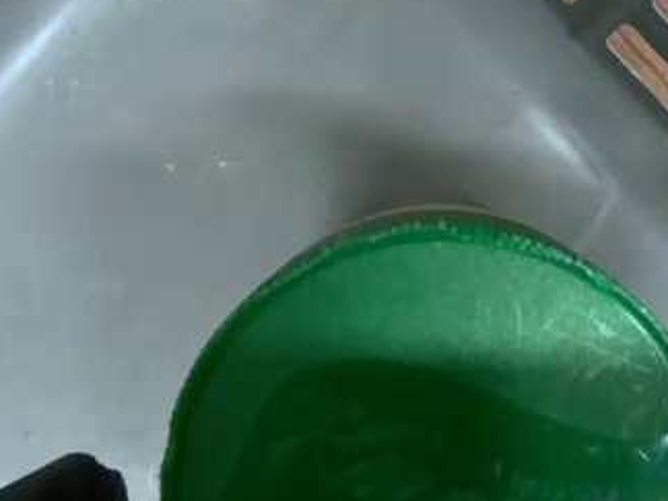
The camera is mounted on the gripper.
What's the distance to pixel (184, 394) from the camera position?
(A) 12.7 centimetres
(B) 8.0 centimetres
B
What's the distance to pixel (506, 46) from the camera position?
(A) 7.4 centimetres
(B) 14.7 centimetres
B
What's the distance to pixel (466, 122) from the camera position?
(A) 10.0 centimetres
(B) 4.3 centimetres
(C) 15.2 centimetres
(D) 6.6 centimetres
C
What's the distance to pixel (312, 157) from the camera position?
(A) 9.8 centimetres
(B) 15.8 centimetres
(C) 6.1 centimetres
B
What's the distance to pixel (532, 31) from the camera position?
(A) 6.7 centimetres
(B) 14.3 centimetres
B
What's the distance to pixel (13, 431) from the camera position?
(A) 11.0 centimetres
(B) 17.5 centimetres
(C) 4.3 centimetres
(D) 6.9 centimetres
B
